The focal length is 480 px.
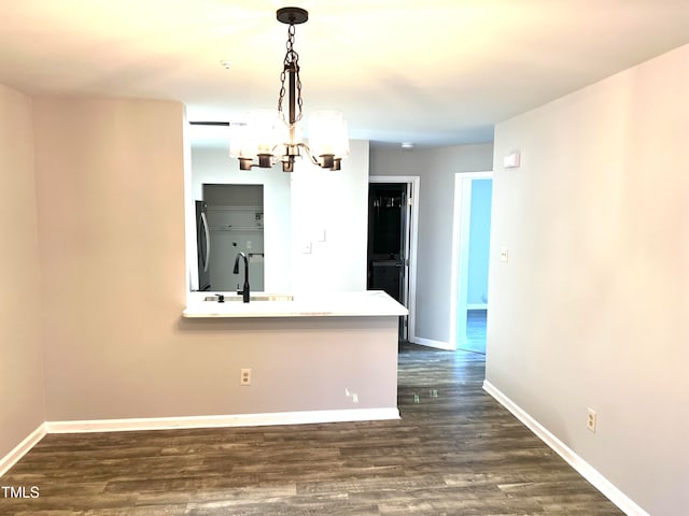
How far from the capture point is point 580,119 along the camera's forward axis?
2.88 m

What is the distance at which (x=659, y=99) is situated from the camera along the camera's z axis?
7.50 ft

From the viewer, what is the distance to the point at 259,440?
3.23 meters

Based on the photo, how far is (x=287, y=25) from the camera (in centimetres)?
189

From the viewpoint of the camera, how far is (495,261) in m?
4.04

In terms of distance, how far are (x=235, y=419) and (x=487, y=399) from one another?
2.05 m

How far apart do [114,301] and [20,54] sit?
1633 mm

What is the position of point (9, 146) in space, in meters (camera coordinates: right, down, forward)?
(-2.00, -0.66, 2.88)

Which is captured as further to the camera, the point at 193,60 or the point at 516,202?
the point at 516,202

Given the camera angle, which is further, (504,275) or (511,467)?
(504,275)

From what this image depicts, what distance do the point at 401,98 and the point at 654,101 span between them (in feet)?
4.49

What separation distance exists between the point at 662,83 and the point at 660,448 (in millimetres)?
1719

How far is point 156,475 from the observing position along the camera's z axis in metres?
2.78

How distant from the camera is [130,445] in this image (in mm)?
3133

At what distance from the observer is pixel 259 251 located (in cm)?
677

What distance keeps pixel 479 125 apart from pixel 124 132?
9.00ft

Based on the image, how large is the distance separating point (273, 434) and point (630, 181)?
2665 mm

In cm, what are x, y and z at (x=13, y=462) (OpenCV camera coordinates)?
(-198, 123, 288)

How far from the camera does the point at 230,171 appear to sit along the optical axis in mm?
5668

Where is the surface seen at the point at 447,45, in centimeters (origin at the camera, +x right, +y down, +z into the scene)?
(45, -93, 210)

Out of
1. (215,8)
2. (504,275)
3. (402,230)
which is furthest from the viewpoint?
(402,230)

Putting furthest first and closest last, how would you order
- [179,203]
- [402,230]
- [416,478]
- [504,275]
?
[402,230] > [504,275] > [179,203] > [416,478]
